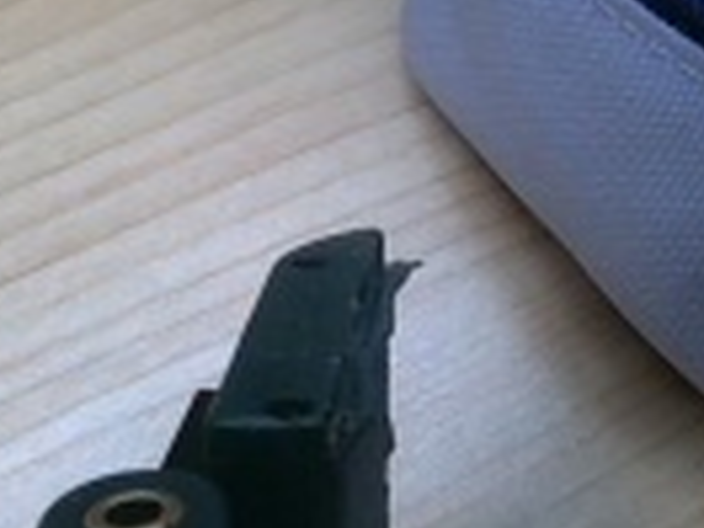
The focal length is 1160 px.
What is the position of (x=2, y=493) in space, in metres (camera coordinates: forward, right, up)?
(0.130, -0.038, -0.025)

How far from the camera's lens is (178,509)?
7.1cm

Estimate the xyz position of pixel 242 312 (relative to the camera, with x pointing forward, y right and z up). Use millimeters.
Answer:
(140, -13, -6)

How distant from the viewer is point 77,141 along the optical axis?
155mm

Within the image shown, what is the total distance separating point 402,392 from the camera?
0.133m

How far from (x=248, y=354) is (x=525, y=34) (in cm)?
6.0

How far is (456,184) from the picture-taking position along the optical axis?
14.7 cm

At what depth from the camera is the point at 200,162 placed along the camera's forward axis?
15.2cm

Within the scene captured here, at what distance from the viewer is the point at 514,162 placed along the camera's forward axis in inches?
5.35

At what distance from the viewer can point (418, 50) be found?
0.151 m

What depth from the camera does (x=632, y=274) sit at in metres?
0.119

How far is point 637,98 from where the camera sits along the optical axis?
0.101 m

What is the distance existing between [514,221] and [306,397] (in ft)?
0.240

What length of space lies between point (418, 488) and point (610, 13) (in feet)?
0.179

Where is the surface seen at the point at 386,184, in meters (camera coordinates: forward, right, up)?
(0.148, 0.005, 0.010)

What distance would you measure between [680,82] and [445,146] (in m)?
0.058
